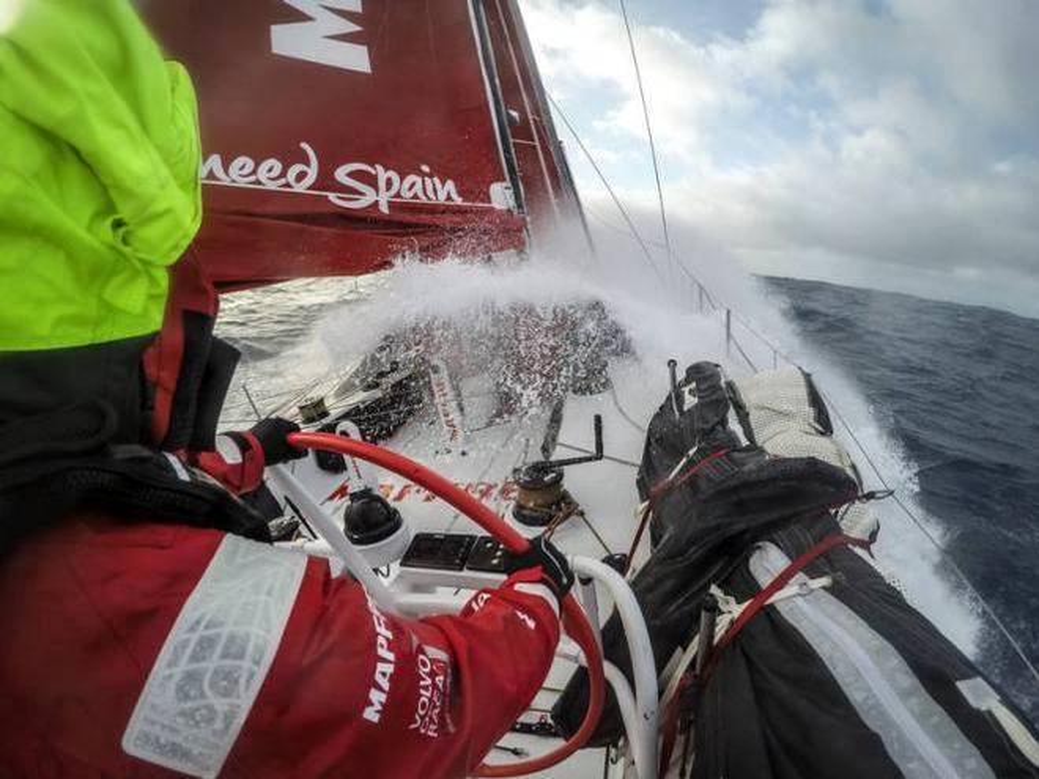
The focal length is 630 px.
distance from camera to the winch at (550, 485)	7.0 feet
